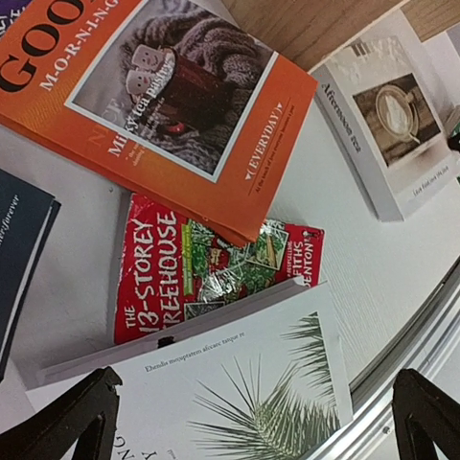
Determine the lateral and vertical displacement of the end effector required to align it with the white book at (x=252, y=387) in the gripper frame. 0.2 inches to the left / 5.8 inches down
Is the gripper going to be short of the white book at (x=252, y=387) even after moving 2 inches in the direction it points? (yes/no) Yes
